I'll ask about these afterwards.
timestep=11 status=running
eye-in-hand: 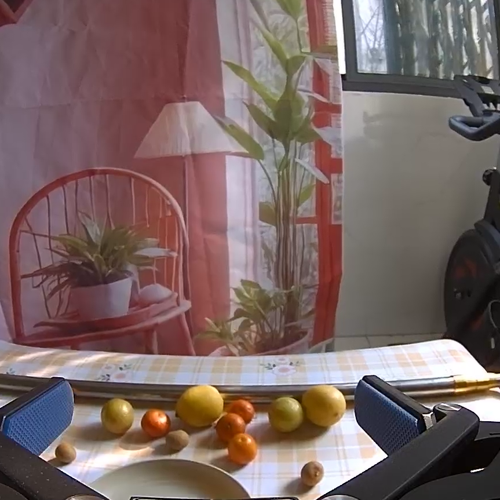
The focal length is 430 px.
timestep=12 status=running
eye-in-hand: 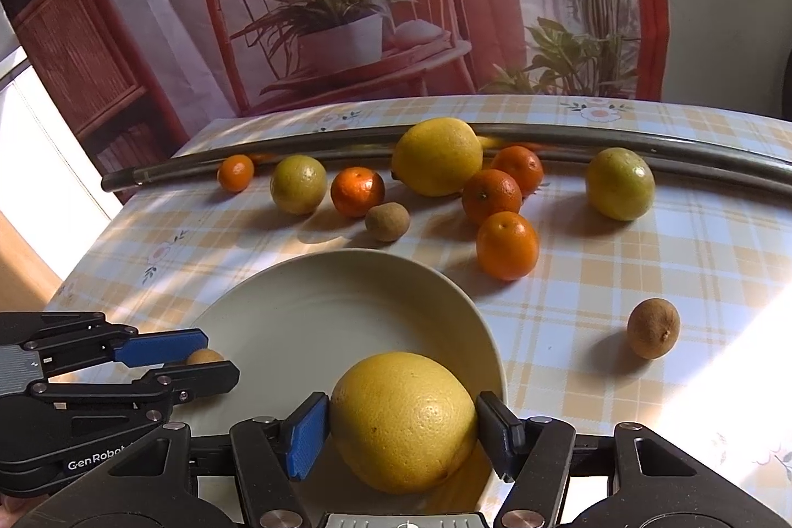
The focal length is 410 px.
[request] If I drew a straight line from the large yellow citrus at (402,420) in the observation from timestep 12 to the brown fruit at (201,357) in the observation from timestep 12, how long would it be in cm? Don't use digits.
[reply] fourteen centimetres
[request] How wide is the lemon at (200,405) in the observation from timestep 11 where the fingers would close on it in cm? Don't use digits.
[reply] six centimetres
